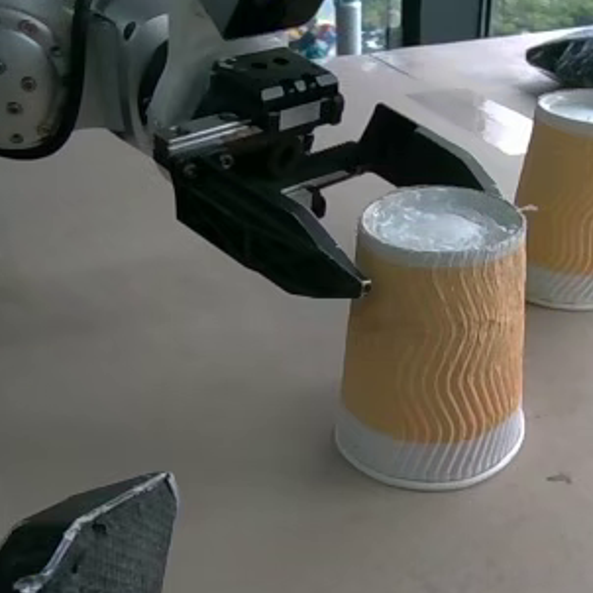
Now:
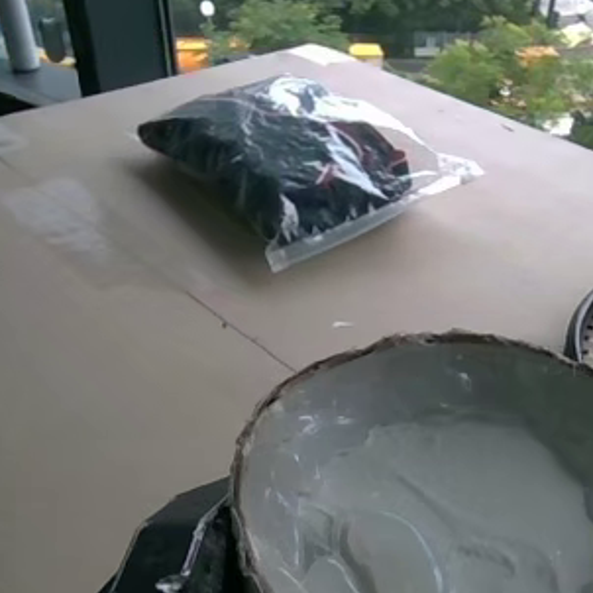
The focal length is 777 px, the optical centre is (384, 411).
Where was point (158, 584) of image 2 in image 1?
on the gripper
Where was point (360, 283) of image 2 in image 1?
out of view
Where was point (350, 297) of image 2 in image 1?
out of view
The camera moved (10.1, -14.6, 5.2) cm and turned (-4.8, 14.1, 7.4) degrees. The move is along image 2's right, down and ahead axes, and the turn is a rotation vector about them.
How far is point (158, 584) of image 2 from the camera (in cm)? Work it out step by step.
Match in image 1: it moves with the camera, so can't triangulate
Depth by eye ≈ 7.0 cm
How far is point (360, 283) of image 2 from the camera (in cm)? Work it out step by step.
Match in image 1: out of view, so can't triangulate
Depth by eye ≈ 49.3 cm
